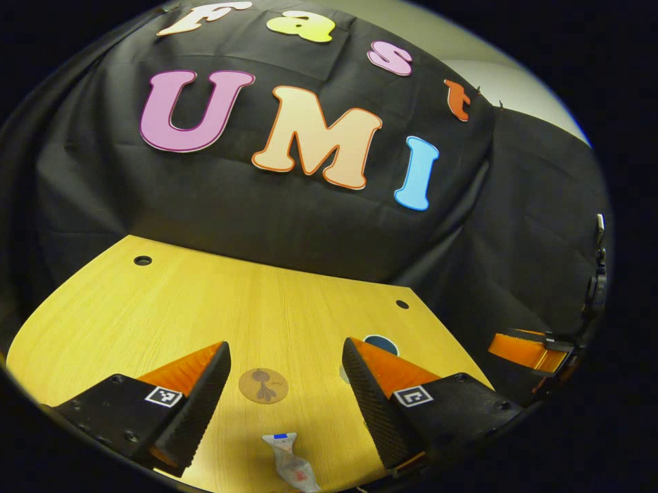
Query: Need to know the nearer one: the desktop at pixel (179, 308) or the coaster at pixel (263, 385).
Result: the coaster
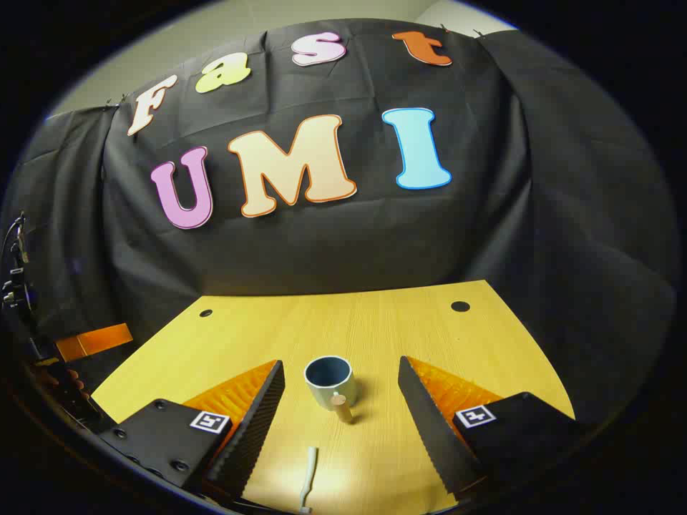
Query: Need to know the nearer one: the surface at (339, 129) or the upright grey-blue cup at pixel (330, 380).
Result: the upright grey-blue cup at pixel (330, 380)
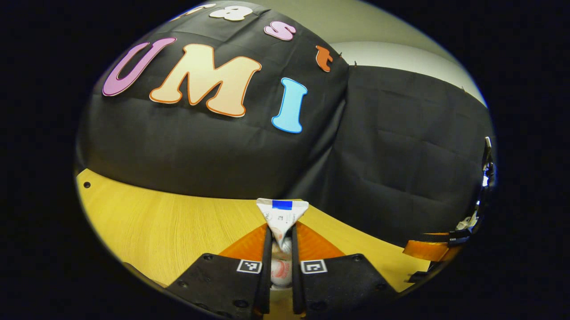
Query: Need to know the nearer one: the surface at (391, 121) or the surface at (299, 237).
Result: the surface at (299, 237)
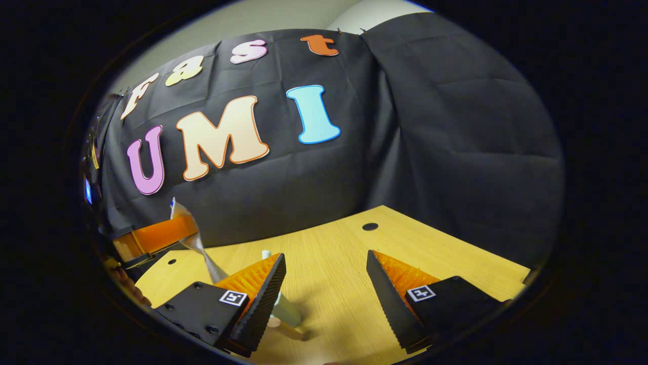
Query: Need to know the nearer one: the surface at (243, 85) or the desktop at pixel (334, 263).
Result: the desktop at pixel (334, 263)
